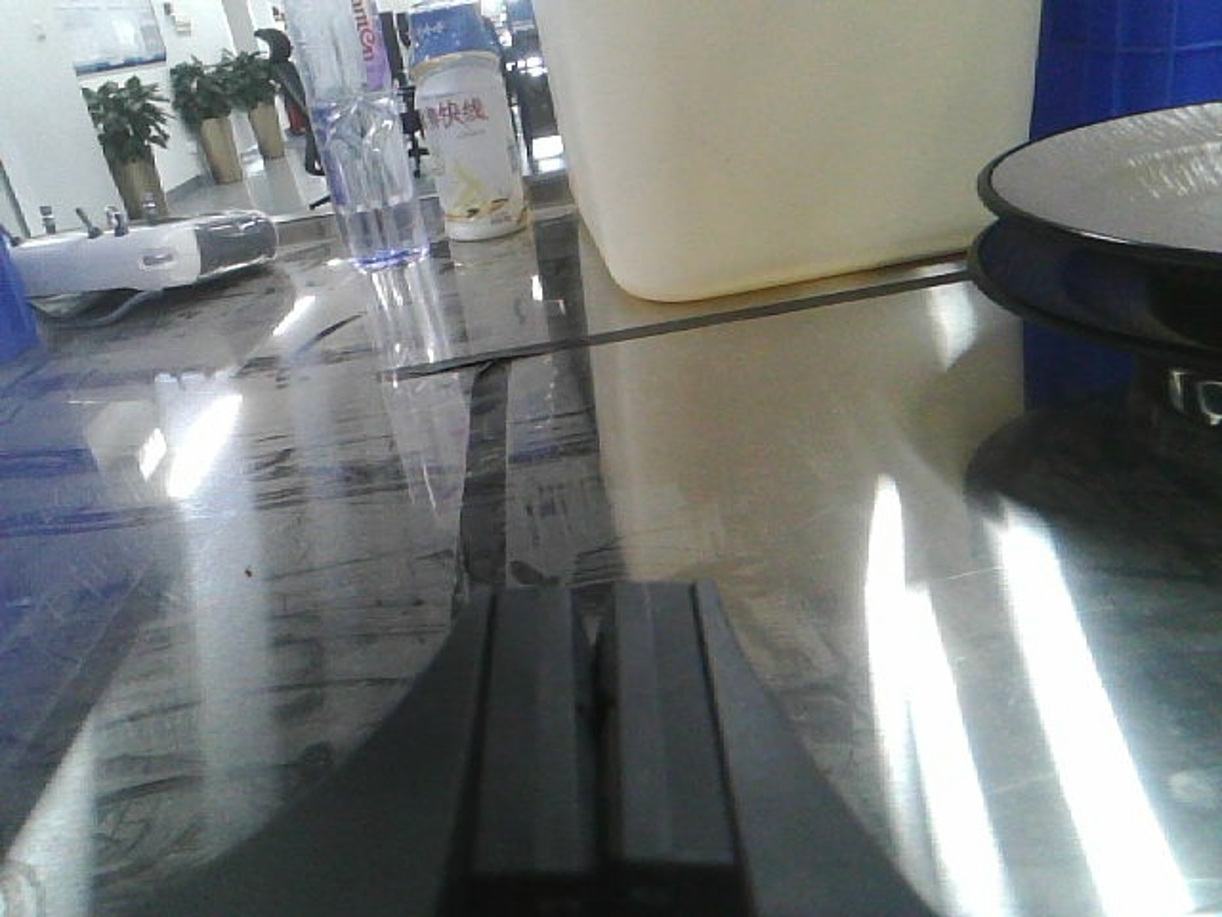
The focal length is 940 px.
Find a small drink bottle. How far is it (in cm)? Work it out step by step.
Pixel: (468, 144)
Endpoints: (425, 129), (511, 111)
Span in pixels = √((511 − 425)² + (129 − 111)²) = 88 px
True span ≈ 6.3 cm
Depth = focal length × true span ÷ span in pixels = 940 × 6.3 ÷ 88 = 67.3 cm
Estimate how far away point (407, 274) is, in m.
0.648
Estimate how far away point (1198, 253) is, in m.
0.240
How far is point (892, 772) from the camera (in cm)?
19.7
